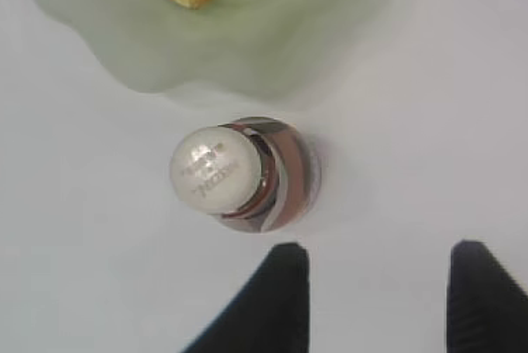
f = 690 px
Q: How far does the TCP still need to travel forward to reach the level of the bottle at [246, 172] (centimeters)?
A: 12.7
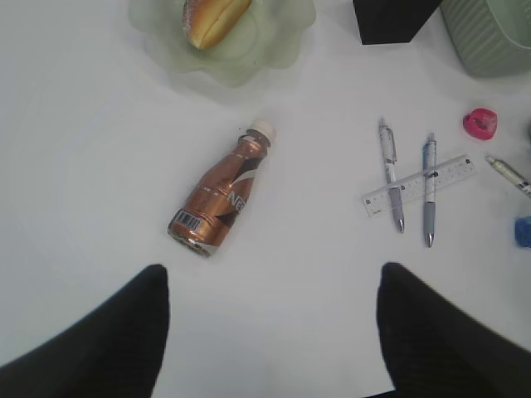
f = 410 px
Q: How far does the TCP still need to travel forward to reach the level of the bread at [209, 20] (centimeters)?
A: 40.8
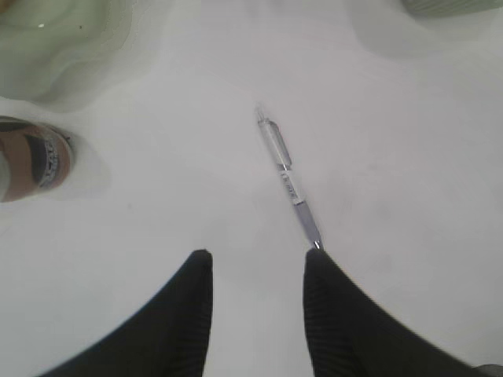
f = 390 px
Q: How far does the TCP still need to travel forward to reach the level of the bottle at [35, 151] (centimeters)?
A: 13.6
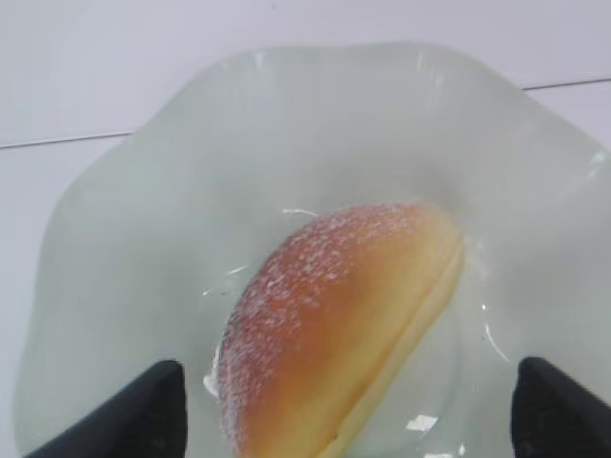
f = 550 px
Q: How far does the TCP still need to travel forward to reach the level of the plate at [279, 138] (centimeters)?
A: 10.3
